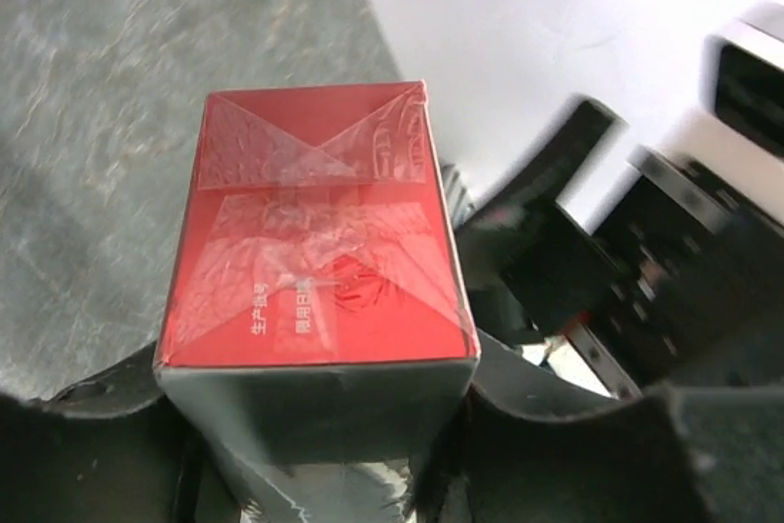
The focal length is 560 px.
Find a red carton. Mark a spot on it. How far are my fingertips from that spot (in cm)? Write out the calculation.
Where the fingertips would meet: at (329, 280), depth ~ 14.9 cm
Red carton: at (319, 347), depth ~ 7.0 cm
Ahead = object depth - fingertip depth = 7.0 - 14.9 = -7.9 cm
Right of the fingertips ~ 0.0 cm
Down from the fingertips ~ -0.2 cm
Distance = sqrt(ahead**2 + right**2 + down**2) = sqrt((-7.9)**2 + 0.0**2 + (-0.2)**2) = 7.9 cm
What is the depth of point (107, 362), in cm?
32.4
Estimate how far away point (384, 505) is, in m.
0.106
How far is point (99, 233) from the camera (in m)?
0.336
